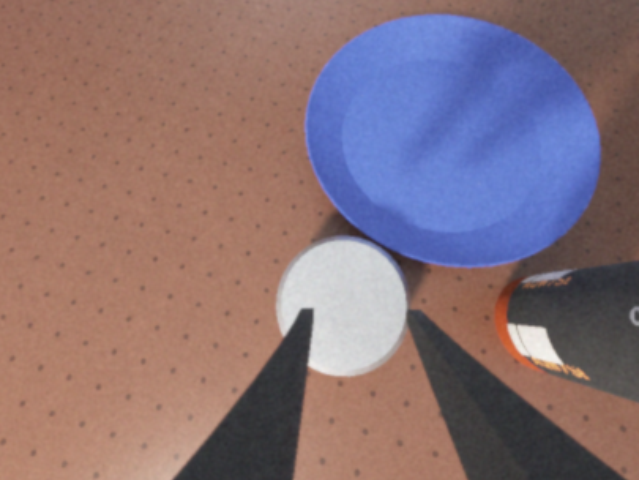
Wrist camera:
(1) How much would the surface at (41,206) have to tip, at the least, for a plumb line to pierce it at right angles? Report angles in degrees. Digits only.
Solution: 0
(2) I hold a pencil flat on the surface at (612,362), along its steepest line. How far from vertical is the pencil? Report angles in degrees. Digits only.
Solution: 0
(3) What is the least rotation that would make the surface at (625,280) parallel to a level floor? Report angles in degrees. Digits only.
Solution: 89
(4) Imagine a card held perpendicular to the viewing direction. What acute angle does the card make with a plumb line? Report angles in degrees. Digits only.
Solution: 77
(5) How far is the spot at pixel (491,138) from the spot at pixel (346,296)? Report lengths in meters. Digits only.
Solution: 0.18
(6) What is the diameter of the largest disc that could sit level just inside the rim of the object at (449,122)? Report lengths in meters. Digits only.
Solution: 0.22
